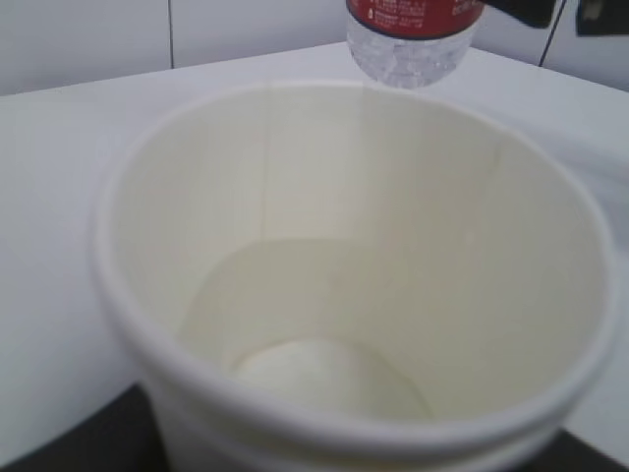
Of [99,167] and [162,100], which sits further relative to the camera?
[162,100]

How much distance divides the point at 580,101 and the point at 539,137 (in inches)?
6.18

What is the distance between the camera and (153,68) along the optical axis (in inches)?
15.91

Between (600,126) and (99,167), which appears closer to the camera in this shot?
(99,167)

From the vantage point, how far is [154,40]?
0.394 m

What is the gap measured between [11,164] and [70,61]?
0.149m

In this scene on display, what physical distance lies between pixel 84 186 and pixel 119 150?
41 millimetres

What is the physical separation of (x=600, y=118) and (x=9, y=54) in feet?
1.564

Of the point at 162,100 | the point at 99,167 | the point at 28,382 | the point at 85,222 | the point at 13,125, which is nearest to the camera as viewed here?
the point at 28,382

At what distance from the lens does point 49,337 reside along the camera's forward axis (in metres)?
0.149

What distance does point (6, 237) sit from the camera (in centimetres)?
18.8

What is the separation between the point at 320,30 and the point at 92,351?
48.4 cm

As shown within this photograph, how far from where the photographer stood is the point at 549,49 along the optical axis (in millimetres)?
604

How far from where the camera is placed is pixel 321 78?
0.437 meters

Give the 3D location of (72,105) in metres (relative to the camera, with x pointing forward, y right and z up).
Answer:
(0.305, -0.152, 0.072)

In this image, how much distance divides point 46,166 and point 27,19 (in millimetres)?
143

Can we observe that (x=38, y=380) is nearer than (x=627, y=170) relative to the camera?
Yes

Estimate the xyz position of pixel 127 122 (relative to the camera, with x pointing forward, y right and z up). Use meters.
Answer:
(0.296, -0.114, 0.059)

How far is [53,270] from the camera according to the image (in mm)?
175

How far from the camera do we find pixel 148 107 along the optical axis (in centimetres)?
32.0

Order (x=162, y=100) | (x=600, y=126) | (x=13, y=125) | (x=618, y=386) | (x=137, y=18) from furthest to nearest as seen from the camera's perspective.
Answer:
(x=600, y=126) → (x=137, y=18) → (x=162, y=100) → (x=13, y=125) → (x=618, y=386)

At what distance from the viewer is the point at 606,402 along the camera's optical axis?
155 millimetres

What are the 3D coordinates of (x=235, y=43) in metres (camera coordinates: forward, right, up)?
(0.461, -0.075, 0.167)
